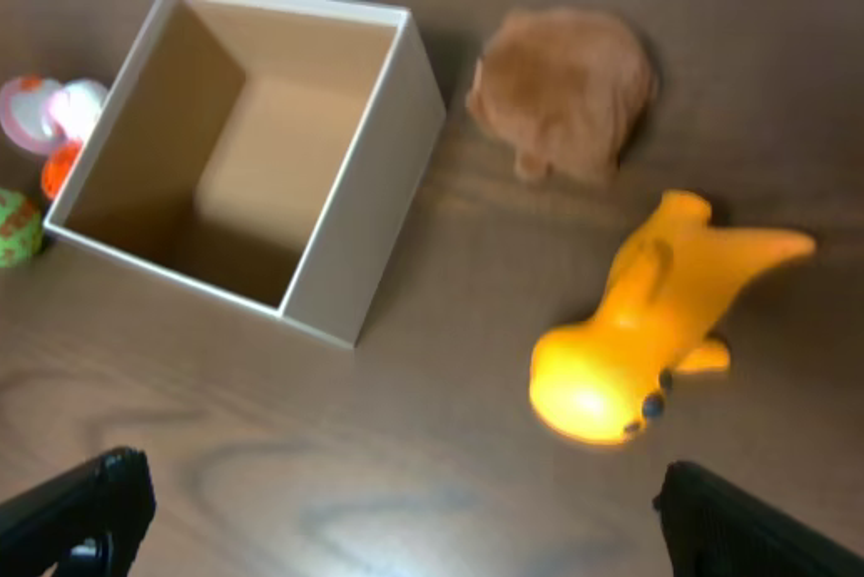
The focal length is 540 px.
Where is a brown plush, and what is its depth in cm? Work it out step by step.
Location: (560, 97)
Edge pixels: (483, 54), (631, 130)
Size in pixels = √((631 − 483)² + (130 − 54)²) = 166 px
Actual size ≈ 9.5 cm
Depth = focal length × actual size / size in pixels = 540 × 9.5 / 166 = 30.9 cm
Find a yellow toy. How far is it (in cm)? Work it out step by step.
Location: (609, 358)
Edge pixels: (564, 434), (740, 228)
Size in pixels = √((740 − 564)² + (434 − 228)²) = 271 px
Actual size ≈ 13.4 cm
Depth = focal length × actual size / size in pixels = 540 × 13.4 / 271 = 26.7 cm
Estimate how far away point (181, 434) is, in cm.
38.6
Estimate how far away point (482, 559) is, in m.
0.311
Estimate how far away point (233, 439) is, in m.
0.374
